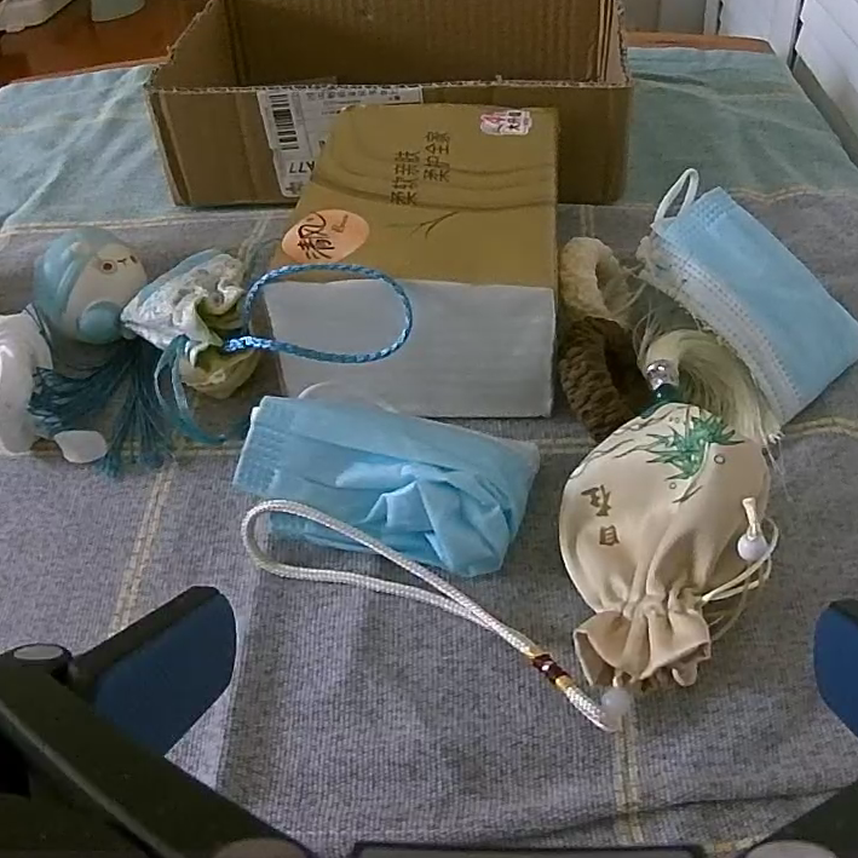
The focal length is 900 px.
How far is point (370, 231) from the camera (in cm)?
29.7
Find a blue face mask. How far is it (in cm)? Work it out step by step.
Position in the image: (441, 494)
Edge pixels: (243, 446), (522, 516)
Span in the image = √((522 − 243)² + (516 − 446)²) = 288 px
Physical span ≈ 8.6 cm
Distance = focal length × physical span / span in the image = 900 × 8.6 / 288 = 26.9 cm
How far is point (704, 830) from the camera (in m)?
0.205
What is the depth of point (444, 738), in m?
0.229
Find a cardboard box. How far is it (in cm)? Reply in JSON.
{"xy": [246, 96], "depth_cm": 37.9}
